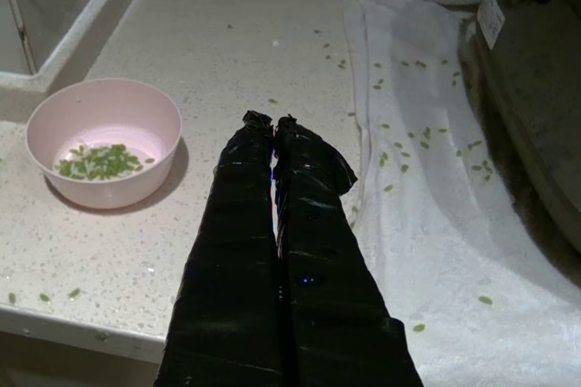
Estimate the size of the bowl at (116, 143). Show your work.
Real size ≈ 11.9 cm
Edges: (26, 143), (177, 143)
Size in the image = 177 − 26 = 151 px
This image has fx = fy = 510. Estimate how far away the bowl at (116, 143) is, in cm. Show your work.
Distance from the camera = focal length × real size ÷ size in the image = 510 × 11.9 ÷ 151 = 40.2 cm
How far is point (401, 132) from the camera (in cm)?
46.1
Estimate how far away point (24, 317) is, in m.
0.342
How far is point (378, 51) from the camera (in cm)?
55.4
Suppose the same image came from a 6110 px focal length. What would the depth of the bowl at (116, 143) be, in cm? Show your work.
Distance from the camera = focal length × real size ÷ size in the image = 6110 × 11.9 ÷ 151 = 481.5 cm
